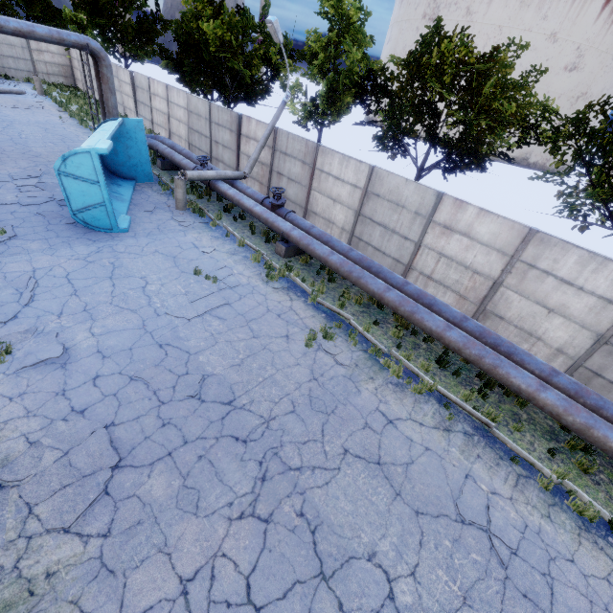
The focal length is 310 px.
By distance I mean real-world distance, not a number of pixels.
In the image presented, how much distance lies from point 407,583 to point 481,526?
187 centimetres

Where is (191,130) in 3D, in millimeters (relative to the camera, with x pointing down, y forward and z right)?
(-11325, 19750, -7437)

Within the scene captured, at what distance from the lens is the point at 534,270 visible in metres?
8.89

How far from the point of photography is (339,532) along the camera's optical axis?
507 centimetres

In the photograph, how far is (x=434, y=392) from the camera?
8016 mm

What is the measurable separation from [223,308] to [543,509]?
8.66m

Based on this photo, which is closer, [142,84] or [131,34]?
[142,84]

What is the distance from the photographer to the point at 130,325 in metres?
7.77

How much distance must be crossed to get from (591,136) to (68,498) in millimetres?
14178

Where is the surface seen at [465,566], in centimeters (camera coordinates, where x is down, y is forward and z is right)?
(427, 503, 260)

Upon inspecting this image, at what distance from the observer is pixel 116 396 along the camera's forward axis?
618cm

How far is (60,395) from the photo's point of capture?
5.97 m

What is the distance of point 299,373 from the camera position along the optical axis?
7621 mm

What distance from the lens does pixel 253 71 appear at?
19.5 meters

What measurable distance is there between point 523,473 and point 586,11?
267 ft

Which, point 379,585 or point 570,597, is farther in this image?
point 570,597

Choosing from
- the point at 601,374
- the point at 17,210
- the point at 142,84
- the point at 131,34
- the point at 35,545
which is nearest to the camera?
the point at 35,545

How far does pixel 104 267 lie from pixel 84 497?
688 centimetres

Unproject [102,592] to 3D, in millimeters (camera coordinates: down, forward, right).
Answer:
(3722, 3990, -2662)

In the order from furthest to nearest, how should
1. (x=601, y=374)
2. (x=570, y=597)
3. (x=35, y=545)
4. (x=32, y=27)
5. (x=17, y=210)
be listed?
(x=32, y=27), (x=17, y=210), (x=601, y=374), (x=570, y=597), (x=35, y=545)

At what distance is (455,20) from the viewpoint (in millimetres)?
58156

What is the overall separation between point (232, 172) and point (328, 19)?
12136 mm

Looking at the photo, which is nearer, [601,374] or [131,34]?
[601,374]
